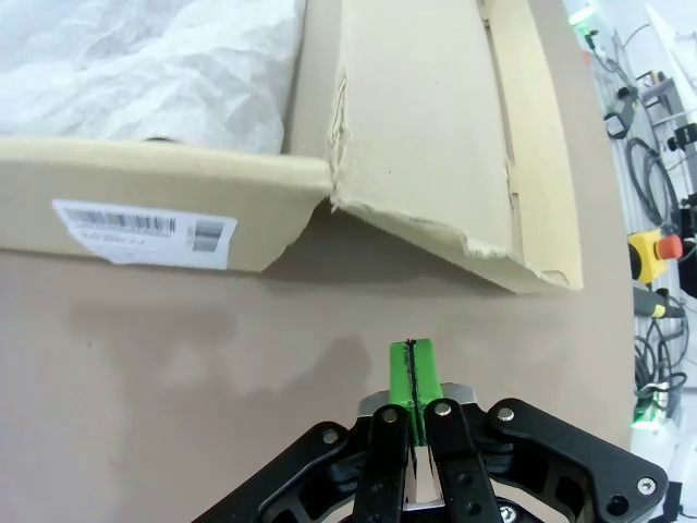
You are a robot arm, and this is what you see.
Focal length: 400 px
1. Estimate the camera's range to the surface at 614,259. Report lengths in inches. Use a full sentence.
The surface at 614,259 has a depth from the camera of 12.6 inches.
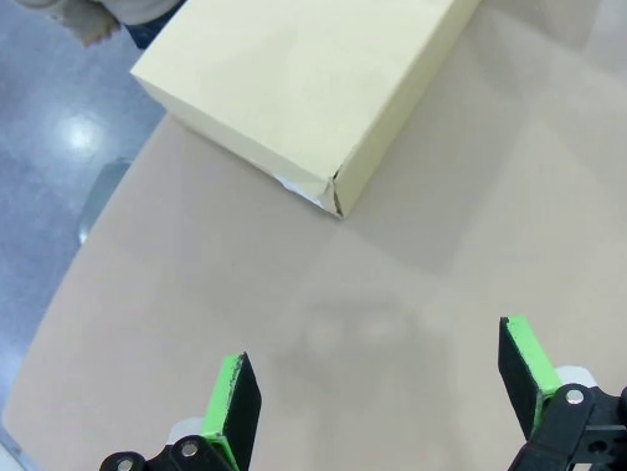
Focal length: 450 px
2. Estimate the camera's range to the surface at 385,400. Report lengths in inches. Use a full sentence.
The surface at 385,400 has a depth from the camera of 15.9 inches.
